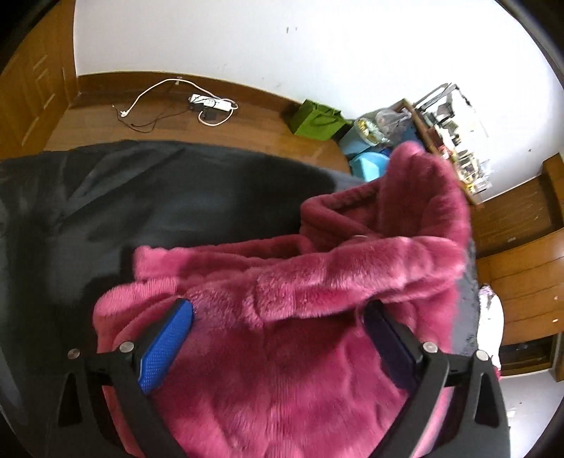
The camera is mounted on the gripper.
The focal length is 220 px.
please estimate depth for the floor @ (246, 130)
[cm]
115.2 cm

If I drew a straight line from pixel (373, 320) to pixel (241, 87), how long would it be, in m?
1.428 m

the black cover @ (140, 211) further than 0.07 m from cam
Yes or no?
yes

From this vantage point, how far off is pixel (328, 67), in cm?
96.8 cm

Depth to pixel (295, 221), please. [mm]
189 mm

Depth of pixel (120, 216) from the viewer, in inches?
4.9 in

